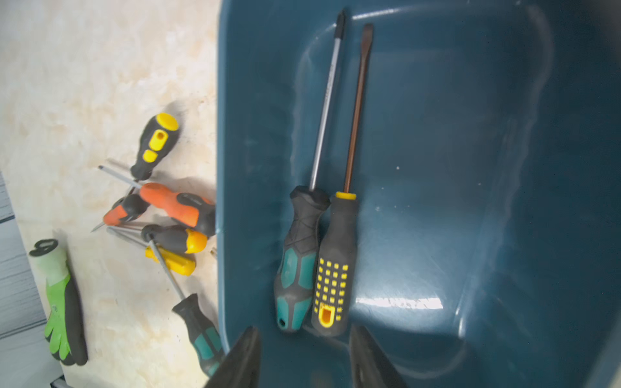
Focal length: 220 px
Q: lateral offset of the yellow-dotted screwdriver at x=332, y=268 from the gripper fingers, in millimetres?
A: Right: 17 mm
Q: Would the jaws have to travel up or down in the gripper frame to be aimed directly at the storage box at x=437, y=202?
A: Up
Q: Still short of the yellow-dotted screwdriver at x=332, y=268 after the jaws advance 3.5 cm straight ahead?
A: Yes
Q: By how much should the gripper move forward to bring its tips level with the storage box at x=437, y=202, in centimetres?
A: 6 cm
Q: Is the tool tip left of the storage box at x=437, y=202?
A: Yes
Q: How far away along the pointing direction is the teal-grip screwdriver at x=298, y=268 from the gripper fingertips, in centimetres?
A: 5 cm
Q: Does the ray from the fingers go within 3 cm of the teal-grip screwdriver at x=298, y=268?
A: Yes
